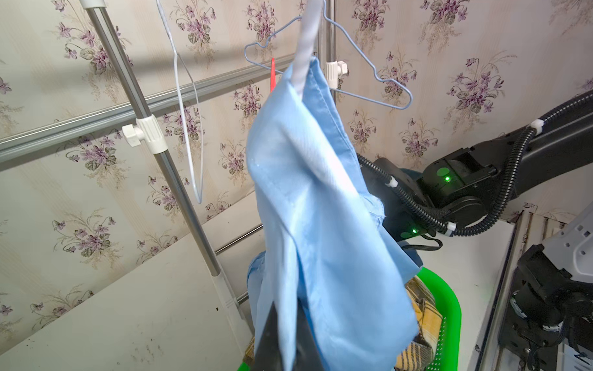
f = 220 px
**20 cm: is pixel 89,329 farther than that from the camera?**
yes

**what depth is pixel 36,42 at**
38.5 cm

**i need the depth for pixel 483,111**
62.7 cm

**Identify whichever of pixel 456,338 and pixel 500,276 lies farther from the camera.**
pixel 500,276

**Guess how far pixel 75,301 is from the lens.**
54.3 cm

